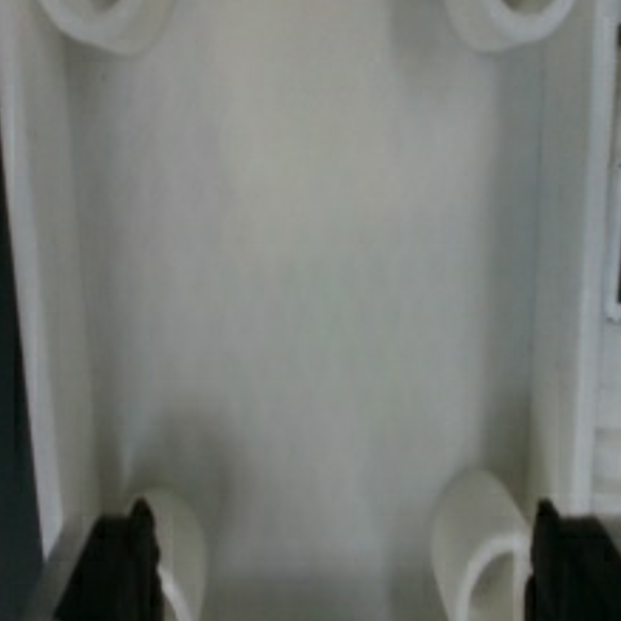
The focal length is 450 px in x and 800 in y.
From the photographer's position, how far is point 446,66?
0.15 metres

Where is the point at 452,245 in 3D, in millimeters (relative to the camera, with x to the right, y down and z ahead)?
(50, -13, 159)

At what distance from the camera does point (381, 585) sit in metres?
0.17

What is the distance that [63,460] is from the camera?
140 mm

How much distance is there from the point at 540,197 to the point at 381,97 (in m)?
0.06

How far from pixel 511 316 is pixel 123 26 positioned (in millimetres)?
138

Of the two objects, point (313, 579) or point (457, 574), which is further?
point (313, 579)

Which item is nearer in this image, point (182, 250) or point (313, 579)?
point (182, 250)

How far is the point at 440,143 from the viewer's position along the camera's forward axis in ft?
0.51

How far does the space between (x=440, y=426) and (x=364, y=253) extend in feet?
0.16

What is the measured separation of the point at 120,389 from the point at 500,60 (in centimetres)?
14.4

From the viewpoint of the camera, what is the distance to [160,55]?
143 millimetres

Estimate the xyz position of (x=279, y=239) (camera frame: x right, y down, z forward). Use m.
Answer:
(-0.011, -0.014, 0.153)

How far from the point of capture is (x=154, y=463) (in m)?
0.16

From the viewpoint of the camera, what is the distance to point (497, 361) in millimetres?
165

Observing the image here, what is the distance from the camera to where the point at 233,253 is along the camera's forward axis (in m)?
0.15

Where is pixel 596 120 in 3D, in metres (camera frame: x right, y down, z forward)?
(0.082, -0.031, 0.128)

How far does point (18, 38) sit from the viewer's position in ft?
0.41

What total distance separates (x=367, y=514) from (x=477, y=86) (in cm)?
9.5

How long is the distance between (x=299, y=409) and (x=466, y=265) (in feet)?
0.22
